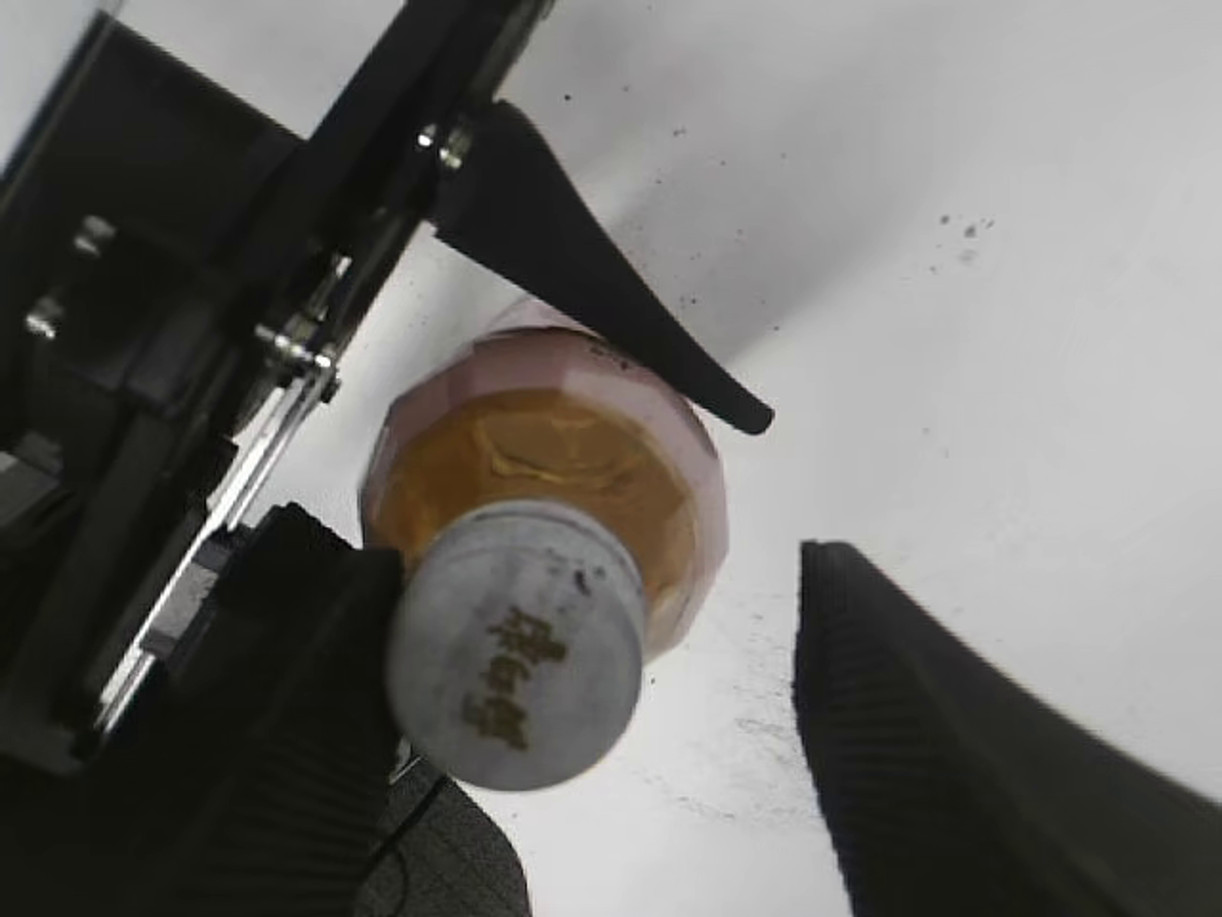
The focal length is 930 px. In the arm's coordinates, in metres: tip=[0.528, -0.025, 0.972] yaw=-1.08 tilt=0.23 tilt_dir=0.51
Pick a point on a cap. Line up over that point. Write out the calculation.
Cap: pixel (518, 661)
Spot straight below the gripper: (606, 619)
Gap right in the image ≈ -0.010 m
Gap up in the image ≈ 0.002 m
Image right, in the arm's axes = (cos(yaw), sin(yaw)) = (cos(-1.08), sin(-1.08)) = (0.471, -0.882)
Image up, in the arm's axes = (-sin(yaw), cos(yaw)) = (0.882, 0.471)
Move = gap right · image right + gap up · image up = -0.010 · (0.471, -0.882) + 0.002 · (0.882, 0.471) = (-0.003, 0.010) m
New position = tip + move = (0.528, -0.025) + (-0.003, 0.010) = (0.525, -0.015) m
Length of the move = √((-0.003)² + 0.010²) = 0.010 m
Already lined up (within 0.02 m)? 0.010 < 0.02, so yes
